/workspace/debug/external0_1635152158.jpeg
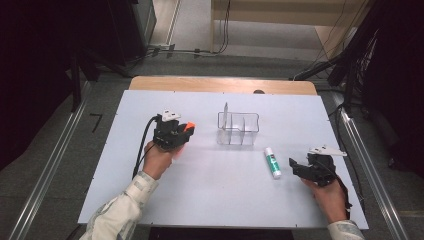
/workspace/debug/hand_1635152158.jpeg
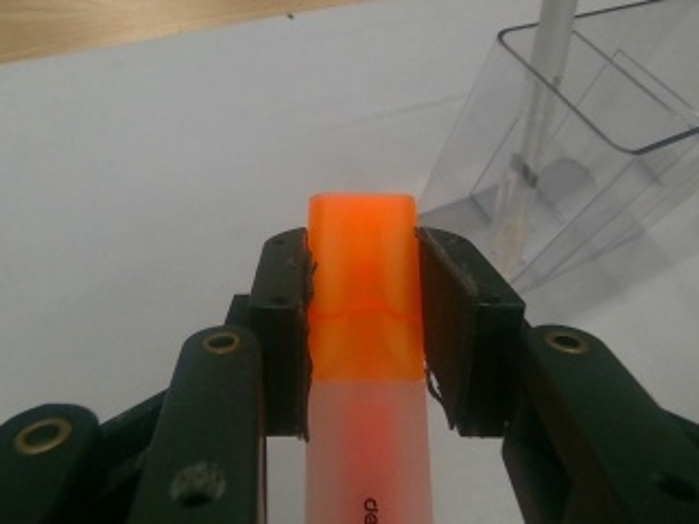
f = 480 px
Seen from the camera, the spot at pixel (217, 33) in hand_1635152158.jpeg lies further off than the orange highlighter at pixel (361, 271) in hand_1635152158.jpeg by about 20 centimeters.
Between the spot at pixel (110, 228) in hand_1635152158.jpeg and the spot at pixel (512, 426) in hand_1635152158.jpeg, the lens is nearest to the spot at pixel (512, 426) in hand_1635152158.jpeg.
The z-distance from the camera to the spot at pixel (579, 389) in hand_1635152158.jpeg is 7 centimeters.
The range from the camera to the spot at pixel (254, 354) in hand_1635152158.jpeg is 7 centimeters.
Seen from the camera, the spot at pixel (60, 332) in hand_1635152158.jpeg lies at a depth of 18 centimeters.
